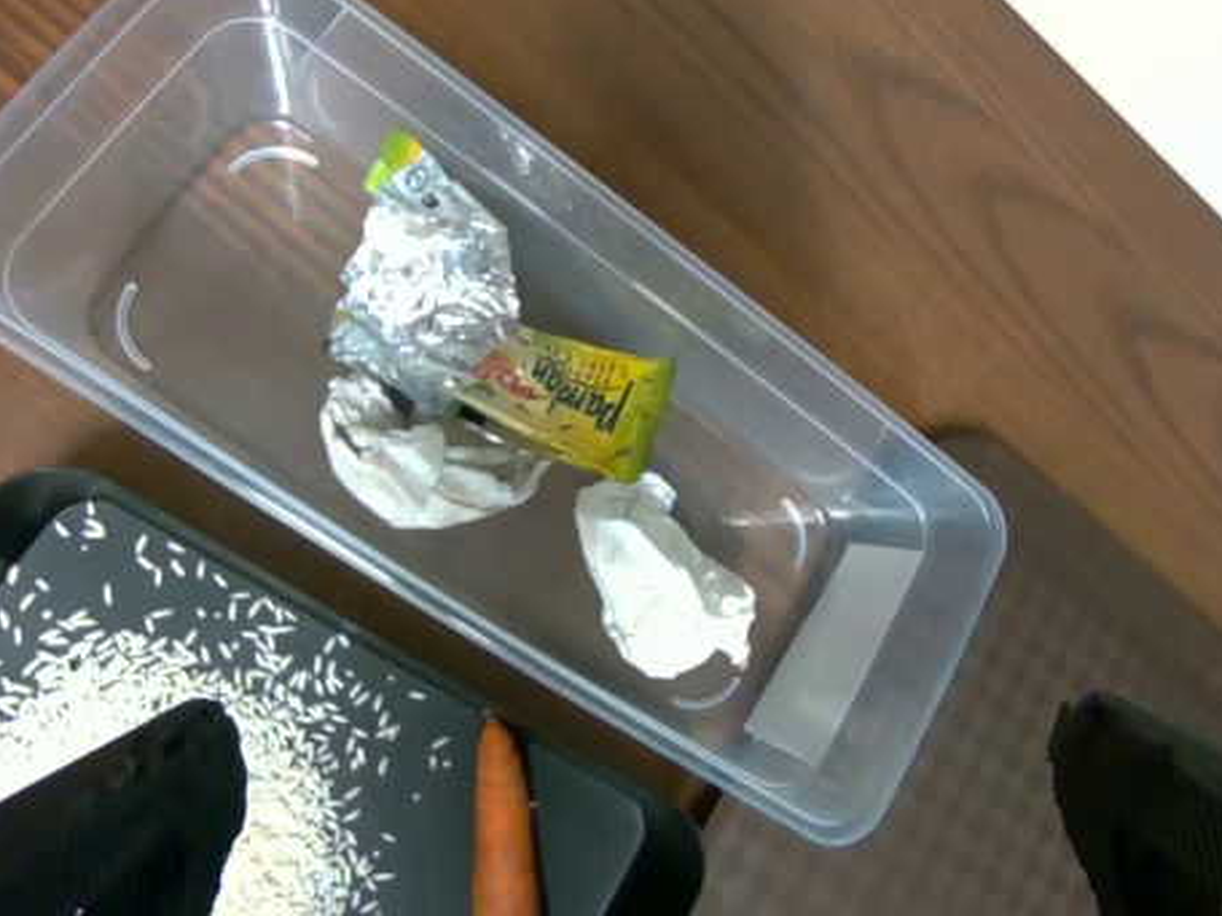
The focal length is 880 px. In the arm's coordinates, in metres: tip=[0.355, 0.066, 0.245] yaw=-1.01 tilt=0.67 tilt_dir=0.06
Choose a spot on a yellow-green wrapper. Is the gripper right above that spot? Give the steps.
Yellow-green wrapper: pixel (573, 393)
Where the gripper would land: (398, 596)
Gap right in the image ≈ 0.056 m
Gap up in the image ≈ 0.076 m
Image right, in the arm's axes = (cos(yaw), sin(yaw)) = (cos(-1.01), sin(-1.01)) = (0.532, -0.847)
Image up, in the arm's axes = (-sin(yaw), cos(yaw)) = (0.847, 0.532)
Move = gap right × image right + gap up × image up = 0.056 × (0.532, -0.847) + 0.076 × (0.847, 0.532) = (0.094, -0.007) m
New position = tip + move = (0.355, 0.066) + (0.094, -0.007) = (0.449, 0.059) m
Distance to move = √(0.094² + (-0.007)²) = 0.094 m
Lined up (within 0.02 m)? 0.094 ≥ 0.02, so no
